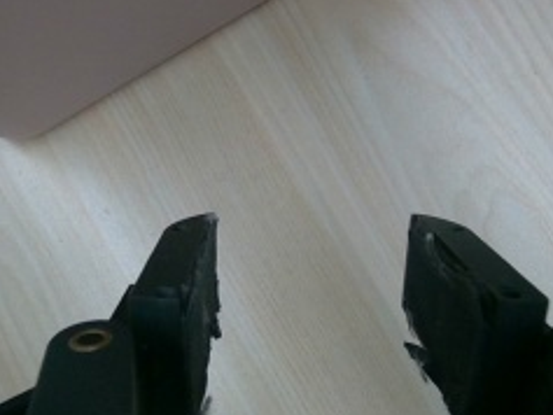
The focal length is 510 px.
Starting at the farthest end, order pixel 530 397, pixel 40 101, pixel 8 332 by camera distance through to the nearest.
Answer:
pixel 8 332 → pixel 40 101 → pixel 530 397

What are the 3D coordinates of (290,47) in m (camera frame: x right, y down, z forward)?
(0.006, -0.066, 0.213)

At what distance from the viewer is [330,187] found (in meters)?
0.209

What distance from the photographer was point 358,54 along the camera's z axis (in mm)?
213

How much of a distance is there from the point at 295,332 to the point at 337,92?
0.328 feet

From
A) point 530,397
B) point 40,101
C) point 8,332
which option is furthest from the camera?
point 8,332

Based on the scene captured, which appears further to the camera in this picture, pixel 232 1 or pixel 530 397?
pixel 232 1

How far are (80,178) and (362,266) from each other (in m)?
0.122

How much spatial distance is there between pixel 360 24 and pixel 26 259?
0.169 metres

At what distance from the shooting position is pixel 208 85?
21.2cm

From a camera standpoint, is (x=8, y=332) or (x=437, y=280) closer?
(x=437, y=280)

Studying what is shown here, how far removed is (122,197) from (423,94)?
0.131 metres

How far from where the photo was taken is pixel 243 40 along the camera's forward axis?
21.3 centimetres

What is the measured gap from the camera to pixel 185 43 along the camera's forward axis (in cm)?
20.5

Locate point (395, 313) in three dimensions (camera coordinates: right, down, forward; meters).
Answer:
(0.048, 0.043, 0.205)

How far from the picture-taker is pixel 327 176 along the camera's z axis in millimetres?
209

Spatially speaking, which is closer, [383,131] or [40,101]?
[40,101]

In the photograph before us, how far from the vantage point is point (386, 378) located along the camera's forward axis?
20.2 centimetres

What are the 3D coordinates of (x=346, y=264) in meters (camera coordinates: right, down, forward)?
(0.028, 0.023, 0.206)

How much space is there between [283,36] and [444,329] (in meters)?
0.160

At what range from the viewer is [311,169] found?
0.209 m

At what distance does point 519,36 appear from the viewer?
0.702ft

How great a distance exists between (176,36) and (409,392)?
167 mm
